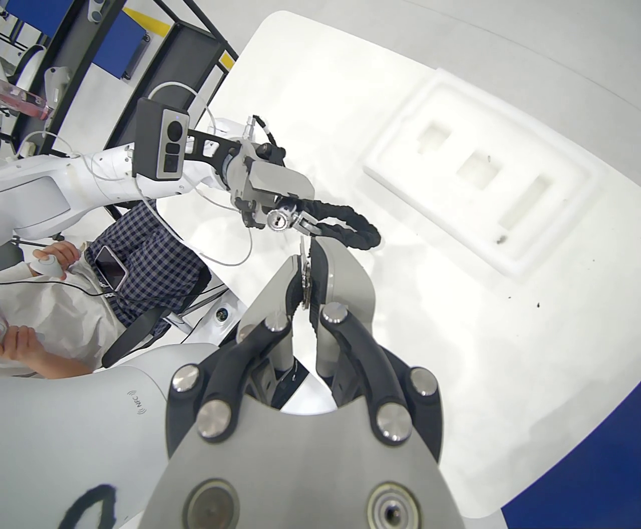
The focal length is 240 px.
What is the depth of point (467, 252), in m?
0.398
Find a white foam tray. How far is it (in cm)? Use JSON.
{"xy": [484, 170], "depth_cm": 37.0}
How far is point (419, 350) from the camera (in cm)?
41.8
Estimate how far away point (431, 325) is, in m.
0.413
